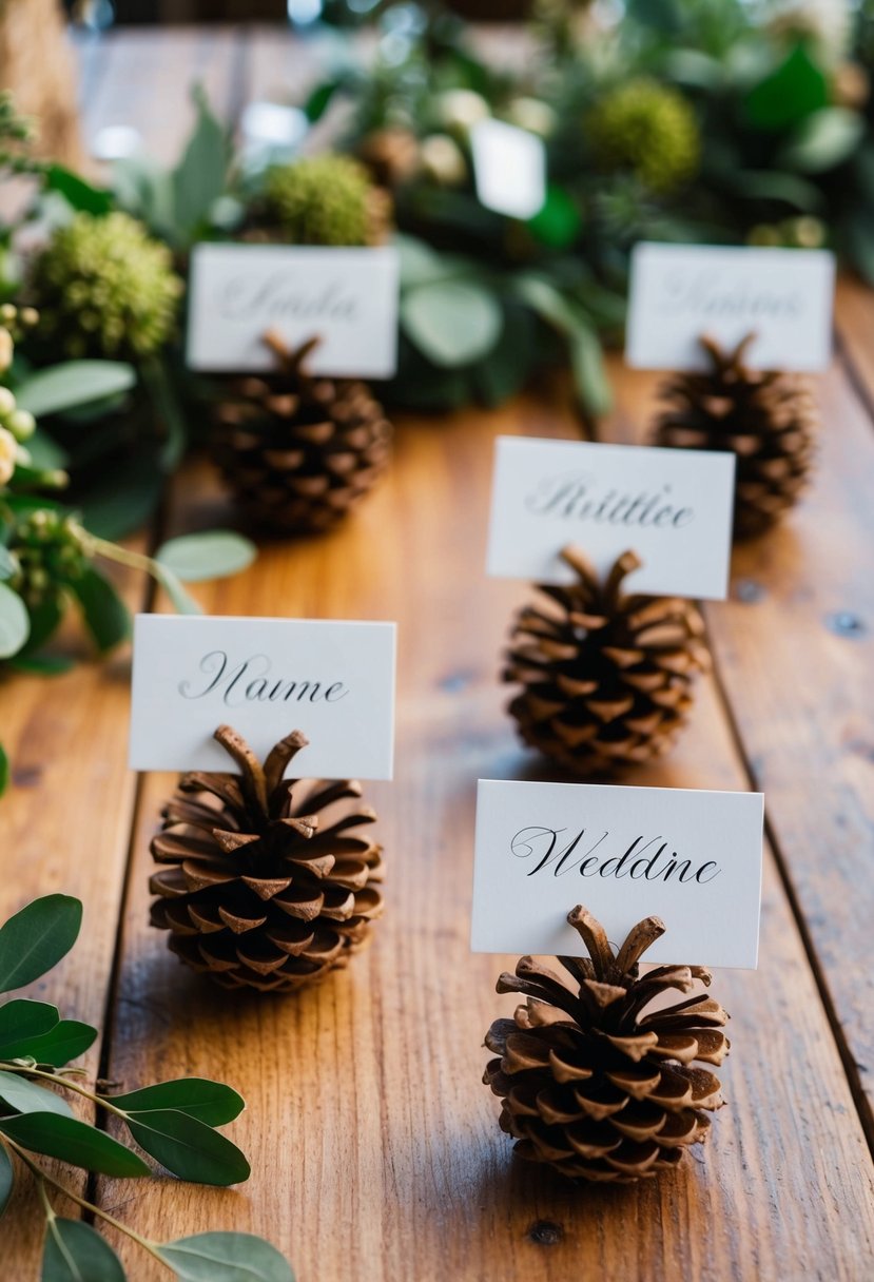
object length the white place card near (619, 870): 8.6 cm
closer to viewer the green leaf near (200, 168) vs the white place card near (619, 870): the white place card
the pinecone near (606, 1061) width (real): 7.6 cm
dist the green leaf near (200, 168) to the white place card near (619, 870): 46.4 cm
